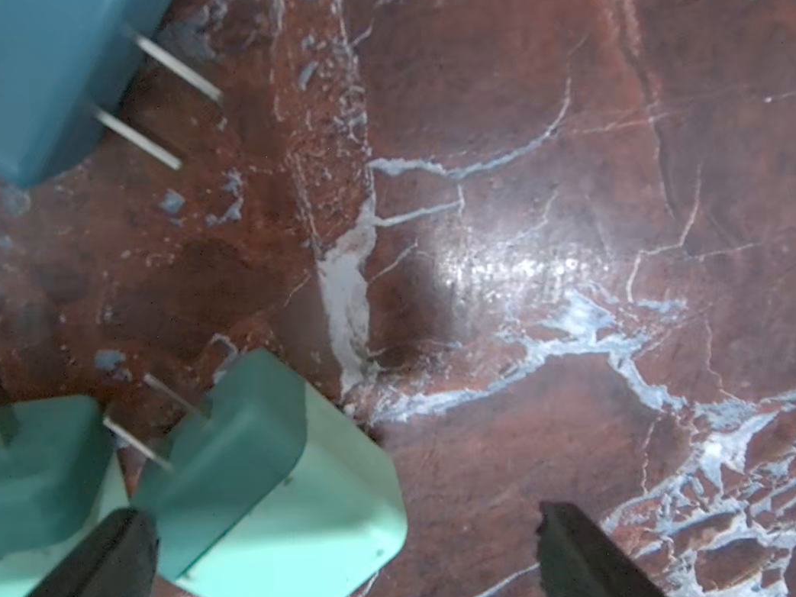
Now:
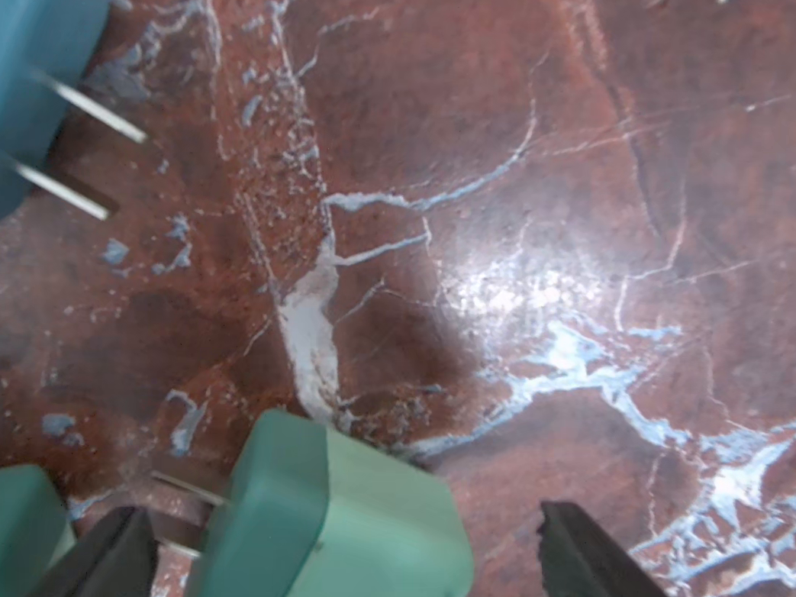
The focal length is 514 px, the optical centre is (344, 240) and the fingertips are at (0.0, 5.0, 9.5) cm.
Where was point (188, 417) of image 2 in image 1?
[229, 360]
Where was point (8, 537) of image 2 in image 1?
[69, 456]
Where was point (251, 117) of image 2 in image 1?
[306, 82]
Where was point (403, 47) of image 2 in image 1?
[452, 23]
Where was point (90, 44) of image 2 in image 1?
[166, 4]
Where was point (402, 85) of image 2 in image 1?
[448, 59]
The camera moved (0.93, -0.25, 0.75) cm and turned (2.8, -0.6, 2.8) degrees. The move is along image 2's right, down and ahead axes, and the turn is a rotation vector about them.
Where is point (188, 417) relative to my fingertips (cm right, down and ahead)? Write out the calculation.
In image 1: (229, 360)
Lens distortion: small
With the camera's turn undone = (229, 360) rotated by (-2.8, 0.6, -2.8) degrees = (240, 392)
Disparity in x = 240 - 188 = 52 px
Pixels from centre = 240 - 344 = -104 px
Depth = (focal length * move right - pixels from centre * move ahead) / disparity = (514 * 0.93 - (-104) * 0.75) / 52 = (478.02 - (-78)) / 52 = 556.02 / 52 = 10.7 cm
Right of the camera: about -3.2 cm
Down from the camera: about 3.5 cm
Offset = (right, down, depth) - fingertips = (-3.2, 3.5, 10.7) - (0.0, 5.0, 9.5) = (-3.2, -1.5, 1.2) cm
Would the fingertips close on that exact spot? no
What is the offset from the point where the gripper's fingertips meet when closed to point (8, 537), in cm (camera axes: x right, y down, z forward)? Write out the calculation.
In image 1: (69, 456)
Lens distortion: small
With the camera's turn undone = (69, 456) rotated by (-2.8, 0.6, -2.8) degrees = (81, 498)
Disparity in x = 81 - 8 = 73 px
Pixels from centre = 81 - 344 = -263 px
Depth = (focal length * move right - pixels from centre * move ahead) / disparity = (514 * 0.93 - (-263) * 0.75) / 73 = (478.02 - (-197.25)) / 73 = 675.27 / 73 = 9.3 cm
Right of the camera: about -6.1 cm
Down from the camera: about 5.0 cm
Offset = (right, down, depth) - fingertips = (-6.1, 5.0, 9.3) - (0.0, 5.0, 9.5) = (-6.1, 0.0, -0.2) cm
Would the fingertips close on that exact spot? no
